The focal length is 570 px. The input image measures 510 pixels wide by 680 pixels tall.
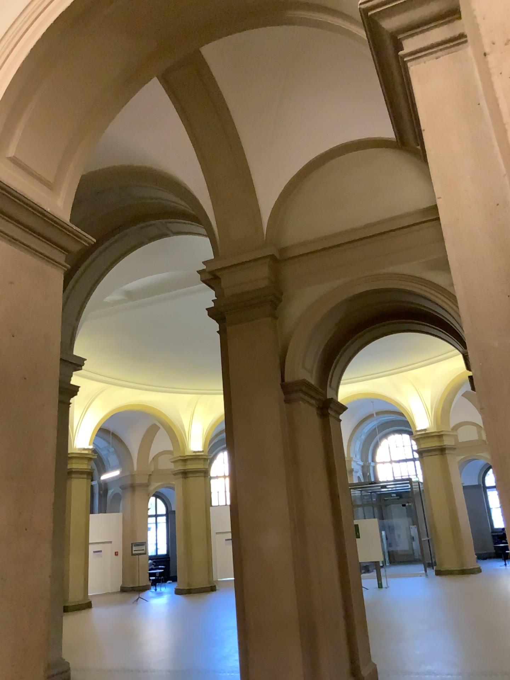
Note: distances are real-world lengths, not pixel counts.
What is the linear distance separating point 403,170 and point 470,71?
0.49 metres

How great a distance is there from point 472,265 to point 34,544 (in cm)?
192

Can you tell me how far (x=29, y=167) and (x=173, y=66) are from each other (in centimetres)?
90

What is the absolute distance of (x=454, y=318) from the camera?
1.44 meters

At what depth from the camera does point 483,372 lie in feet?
4.41

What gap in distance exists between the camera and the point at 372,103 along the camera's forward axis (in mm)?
2400

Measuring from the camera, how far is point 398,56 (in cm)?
175

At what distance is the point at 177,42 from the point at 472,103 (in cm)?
176

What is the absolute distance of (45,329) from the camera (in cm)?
254

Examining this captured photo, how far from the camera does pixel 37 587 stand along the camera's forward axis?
87.6 inches

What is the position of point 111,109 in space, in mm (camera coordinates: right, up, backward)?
(-736, 1158, -2926)

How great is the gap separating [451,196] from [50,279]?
72.9 inches

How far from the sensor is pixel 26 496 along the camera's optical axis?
7.39 ft

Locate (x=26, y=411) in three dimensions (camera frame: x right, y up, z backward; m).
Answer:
(-0.94, -0.33, -2.35)

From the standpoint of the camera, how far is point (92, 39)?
2625mm

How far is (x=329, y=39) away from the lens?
2.48 meters

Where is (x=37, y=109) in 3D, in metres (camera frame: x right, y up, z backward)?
(-1.00, 1.03, -2.61)
